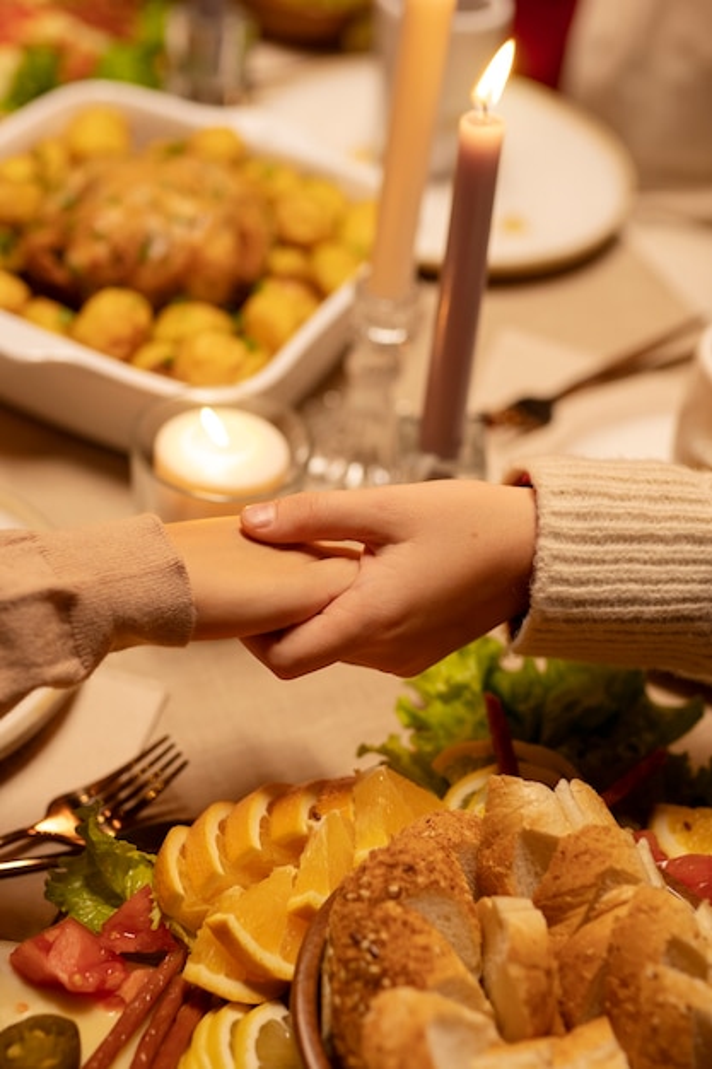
camera distance the white plate seen at (x=533, y=164) minus the metal fork seen at (x=598, y=378): 0.183m
pixel (x=661, y=287) vs pixel (x=472, y=219) closest: pixel (x=472, y=219)
the lit candle seen at (x=465, y=263) camera distance: 0.839m
the glass candle holder seen at (x=215, y=456) depth estimate: 0.855m
viewer distance to pixel (x=366, y=125): 1.239m
pixel (x=308, y=270) distance from lens: 1.001m
distance between the lit candle seen at (x=465, y=263) and the metal fork seen at (x=598, y=378): 0.197m
Euclidean distance the glass candle holder seen at (x=215, y=456) to pixel (x=308, y=270): 0.180m
